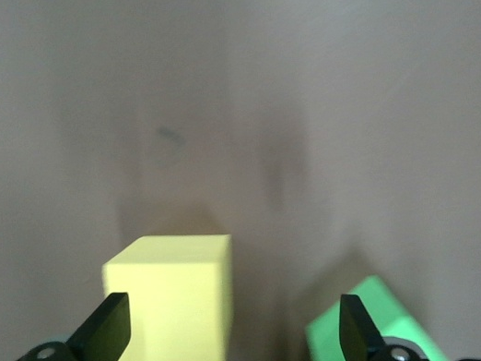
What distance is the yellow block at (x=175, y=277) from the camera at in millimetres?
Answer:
191 mm
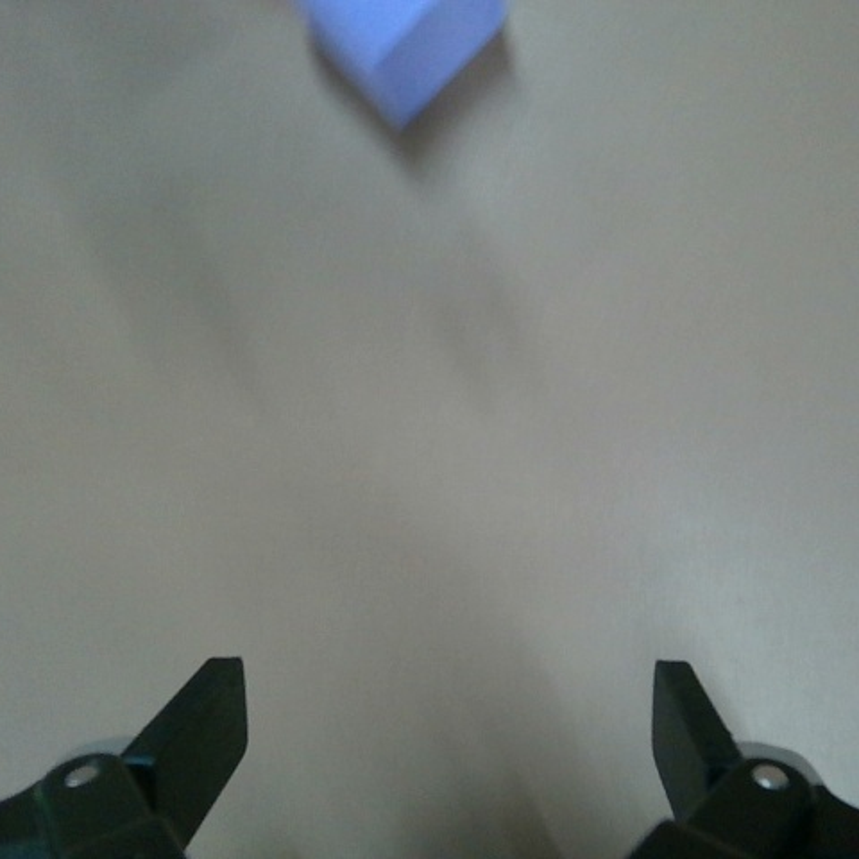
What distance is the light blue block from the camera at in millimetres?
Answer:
234 mm
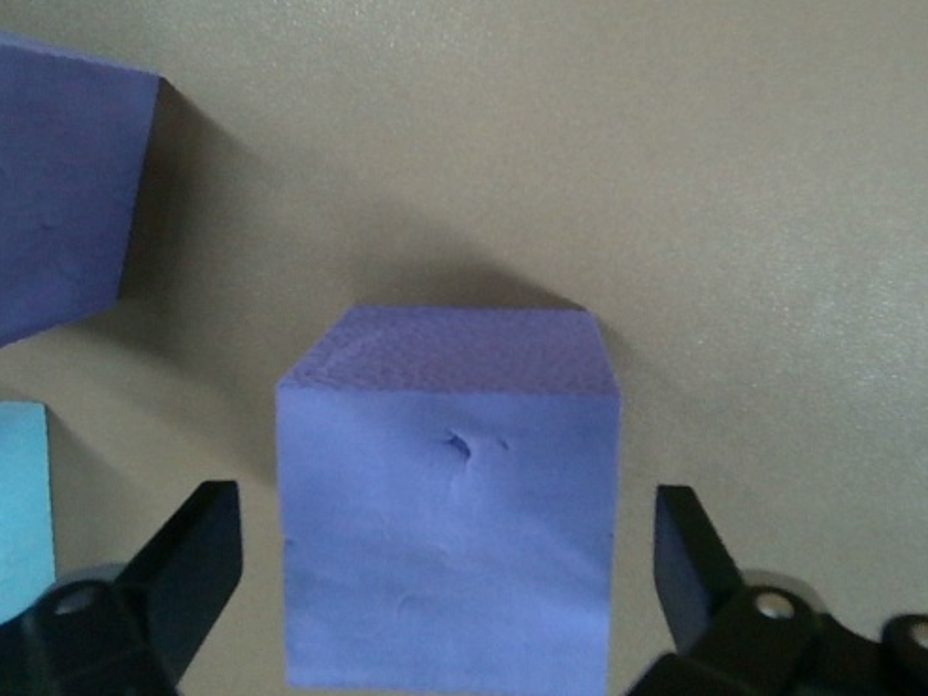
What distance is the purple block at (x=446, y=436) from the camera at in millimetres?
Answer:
126 mm
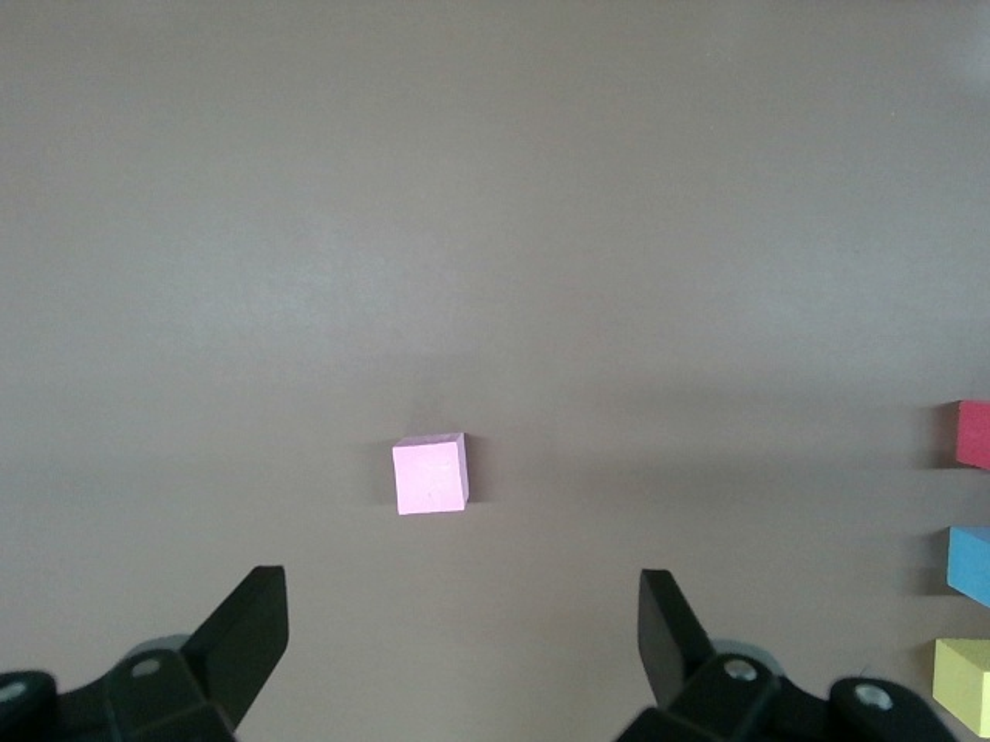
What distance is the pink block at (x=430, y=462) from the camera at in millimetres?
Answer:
535 mm
